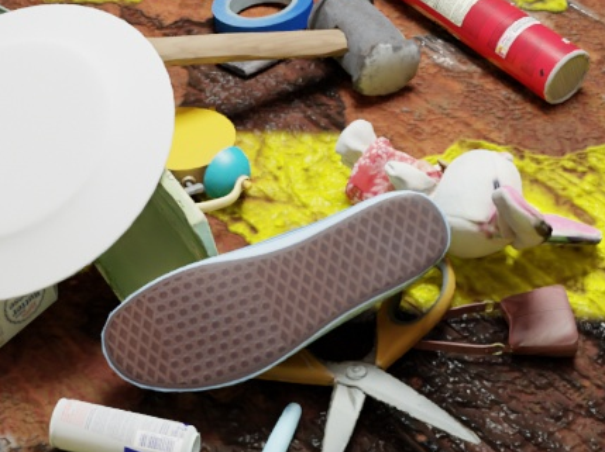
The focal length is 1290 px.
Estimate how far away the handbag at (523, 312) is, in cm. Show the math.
Edges: (416, 344), (577, 344)
Actual size parallel to the image plane ≈ 11.1 cm
Size in the image = 577 - 416 = 161 px
Depth = focal length × actual size / size in the image = 1290 × 11.1 / 161 = 88.9 cm
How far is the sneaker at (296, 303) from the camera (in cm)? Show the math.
Edges: (105, 360), (449, 235)
Actual size parallel to the image plane ≈ 24.8 cm
Size in the image = √((449 - 105)² + (360 - 235)²) = 366 px
Depth = focal length × actual size / size in the image = 1290 × 24.8 / 366 = 87.4 cm
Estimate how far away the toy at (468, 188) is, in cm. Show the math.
Edges: (350, 175), (601, 234)
Actual size parallel to the image plane ≈ 18.6 cm
Size in the image = √((601 - 350)² + (234 - 175)²) = 258 px
Depth = focal length × actual size / size in the image = 1290 × 18.6 / 258 = 93.0 cm
